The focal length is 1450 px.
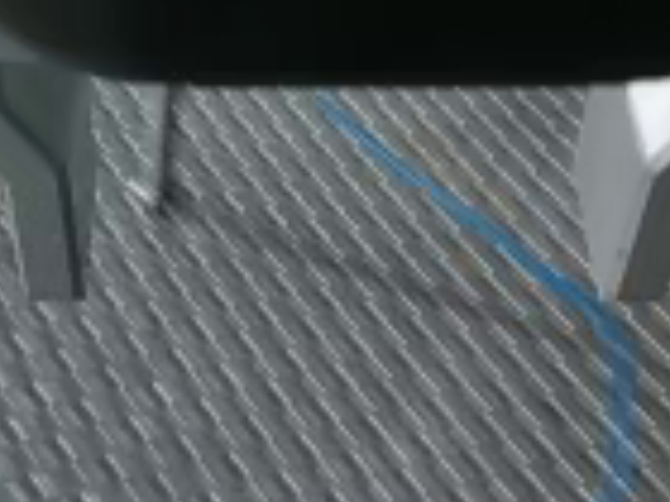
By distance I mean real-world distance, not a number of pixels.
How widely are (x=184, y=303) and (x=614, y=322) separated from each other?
6.99 inches

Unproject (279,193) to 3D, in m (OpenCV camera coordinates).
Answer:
(-0.025, -0.026, 0.647)

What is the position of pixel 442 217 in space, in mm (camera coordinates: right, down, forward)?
(48, -15, 649)

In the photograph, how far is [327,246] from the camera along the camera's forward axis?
625 millimetres

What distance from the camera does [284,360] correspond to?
22.45 inches

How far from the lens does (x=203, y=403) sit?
54.7 centimetres

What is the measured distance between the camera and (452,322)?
59.8 centimetres

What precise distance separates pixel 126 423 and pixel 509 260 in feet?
0.622

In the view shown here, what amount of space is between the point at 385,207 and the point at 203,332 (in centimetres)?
11.7

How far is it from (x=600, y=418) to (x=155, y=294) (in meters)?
0.181

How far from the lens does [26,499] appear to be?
503mm

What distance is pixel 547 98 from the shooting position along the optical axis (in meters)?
0.731

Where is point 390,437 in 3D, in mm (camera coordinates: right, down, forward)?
(20, 69, 547)

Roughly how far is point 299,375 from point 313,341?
0.064 feet

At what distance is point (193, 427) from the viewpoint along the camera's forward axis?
21.15 inches

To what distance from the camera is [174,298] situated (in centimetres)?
58.9

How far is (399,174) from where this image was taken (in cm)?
67.0
